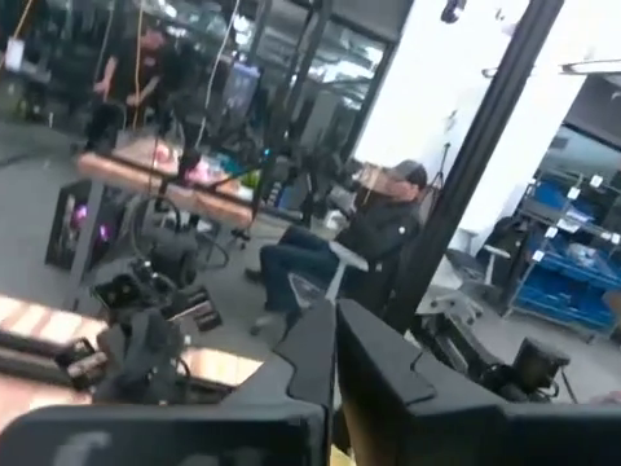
- Okay, the surface at x=45, y=155 versus the surface at x=243, y=312: which one's closer to the camera?
- The surface at x=243, y=312
- Between the surface at x=531, y=29 and the person at x=364, y=233, what's closest to the camera?
- The surface at x=531, y=29
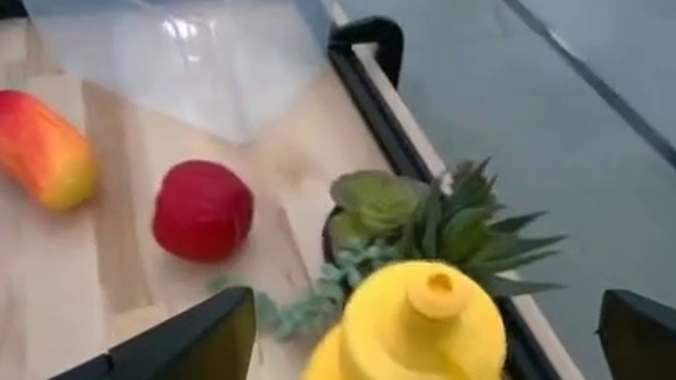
- Okay, the yellow bottle at x=403, y=367 versus the surface at x=643, y=74: which one's closer to the camera?
- The yellow bottle at x=403, y=367
- Between the surface at x=65, y=150 and the surface at x=581, y=275, what's closest to the camera?
- The surface at x=65, y=150
